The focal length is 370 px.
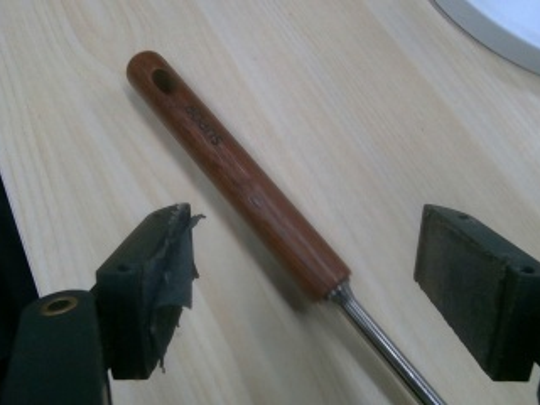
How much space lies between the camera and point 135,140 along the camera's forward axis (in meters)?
0.16

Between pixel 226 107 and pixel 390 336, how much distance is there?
4.55 inches

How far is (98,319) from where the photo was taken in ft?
0.21

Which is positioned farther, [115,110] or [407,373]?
[115,110]

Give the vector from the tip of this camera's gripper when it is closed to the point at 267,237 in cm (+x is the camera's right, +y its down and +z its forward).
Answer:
(-1.0, 0.4, 1.7)

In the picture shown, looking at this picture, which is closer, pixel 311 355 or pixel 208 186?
pixel 311 355

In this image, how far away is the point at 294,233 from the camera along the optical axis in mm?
127

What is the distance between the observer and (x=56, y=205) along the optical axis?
143 mm

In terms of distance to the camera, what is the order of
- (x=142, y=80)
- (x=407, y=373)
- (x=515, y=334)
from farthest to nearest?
(x=142, y=80), (x=407, y=373), (x=515, y=334)

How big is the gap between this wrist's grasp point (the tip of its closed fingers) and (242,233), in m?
0.04

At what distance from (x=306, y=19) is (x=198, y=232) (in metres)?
0.12

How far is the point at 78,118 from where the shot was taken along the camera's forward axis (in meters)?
0.16

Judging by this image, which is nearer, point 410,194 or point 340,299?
point 340,299

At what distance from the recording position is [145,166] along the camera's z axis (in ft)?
0.50

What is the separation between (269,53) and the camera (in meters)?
0.18

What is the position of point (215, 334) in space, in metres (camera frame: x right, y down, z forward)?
(-0.019, 0.047, 0.129)

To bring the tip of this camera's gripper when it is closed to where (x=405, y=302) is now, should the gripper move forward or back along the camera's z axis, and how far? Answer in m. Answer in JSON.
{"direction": "forward", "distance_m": 0.025}

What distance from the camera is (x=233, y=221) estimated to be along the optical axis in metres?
0.14

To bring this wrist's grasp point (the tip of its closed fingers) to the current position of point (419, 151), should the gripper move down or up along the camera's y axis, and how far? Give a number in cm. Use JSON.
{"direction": "up", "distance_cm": 3.1}

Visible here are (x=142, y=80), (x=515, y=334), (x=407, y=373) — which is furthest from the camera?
(x=142, y=80)

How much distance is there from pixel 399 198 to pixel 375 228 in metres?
0.02

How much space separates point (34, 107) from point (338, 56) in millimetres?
141

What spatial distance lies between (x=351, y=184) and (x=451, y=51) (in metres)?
0.10

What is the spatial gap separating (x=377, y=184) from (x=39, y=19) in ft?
0.58

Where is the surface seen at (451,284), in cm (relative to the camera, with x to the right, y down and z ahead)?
(4.2, 1.9, 8.5)

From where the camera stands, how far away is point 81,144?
0.504 feet

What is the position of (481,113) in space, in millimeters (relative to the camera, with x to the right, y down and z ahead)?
(100, -42, 172)
